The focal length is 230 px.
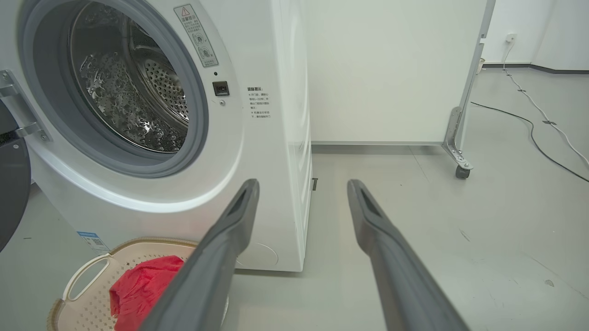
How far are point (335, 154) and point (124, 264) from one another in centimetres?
74.3

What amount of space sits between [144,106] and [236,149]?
0.41m

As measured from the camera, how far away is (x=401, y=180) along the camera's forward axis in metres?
0.74

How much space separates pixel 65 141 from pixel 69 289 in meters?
0.24

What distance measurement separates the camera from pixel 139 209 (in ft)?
1.31

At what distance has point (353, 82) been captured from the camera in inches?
29.26

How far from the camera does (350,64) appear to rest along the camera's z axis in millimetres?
715

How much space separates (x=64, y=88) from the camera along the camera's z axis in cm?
34.9

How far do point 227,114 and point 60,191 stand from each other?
1.225ft

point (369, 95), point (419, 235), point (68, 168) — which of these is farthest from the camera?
point (369, 95)

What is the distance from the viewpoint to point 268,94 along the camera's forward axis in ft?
0.86

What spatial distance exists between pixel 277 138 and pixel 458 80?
0.74 m

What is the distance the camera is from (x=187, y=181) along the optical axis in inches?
14.61

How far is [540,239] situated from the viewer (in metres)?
0.50

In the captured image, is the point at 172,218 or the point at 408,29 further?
the point at 408,29

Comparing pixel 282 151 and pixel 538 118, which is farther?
pixel 538 118

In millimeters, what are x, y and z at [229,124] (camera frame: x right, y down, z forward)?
(-84, -80, 303)

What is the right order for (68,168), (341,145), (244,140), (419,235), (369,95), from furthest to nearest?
(341,145)
(369,95)
(419,235)
(68,168)
(244,140)

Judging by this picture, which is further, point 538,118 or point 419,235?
point 538,118

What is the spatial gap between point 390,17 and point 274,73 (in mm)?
599

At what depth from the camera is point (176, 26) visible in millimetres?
246

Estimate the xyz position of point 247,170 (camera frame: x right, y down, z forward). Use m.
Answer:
(-0.065, -0.019, 0.327)

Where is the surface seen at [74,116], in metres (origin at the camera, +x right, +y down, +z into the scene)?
(-0.362, -0.114, 0.367)
